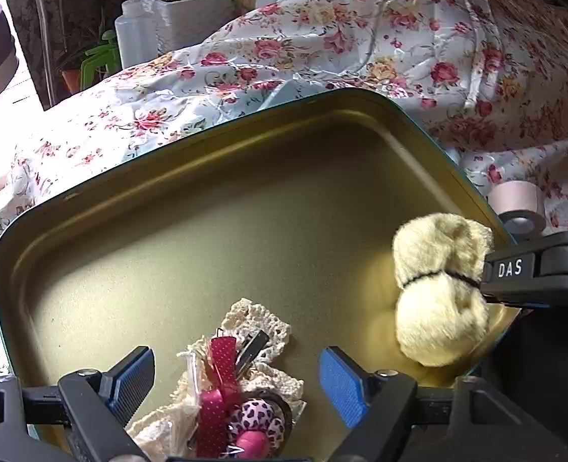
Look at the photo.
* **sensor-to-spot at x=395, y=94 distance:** 314 mm
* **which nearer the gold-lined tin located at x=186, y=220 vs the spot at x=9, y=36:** The gold-lined tin located at x=186, y=220
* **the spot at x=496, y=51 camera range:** 281 mm
